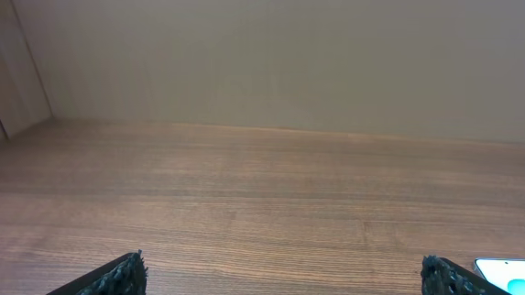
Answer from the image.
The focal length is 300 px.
### What's the planar correction from the current tool axis to the phone in inches? Answer in a sentence.
I'd say 9.4 inches to the right and 6.4 inches down.

### If the gripper moves 4 inches in the direction it points, is it still short of the phone, or not?
yes

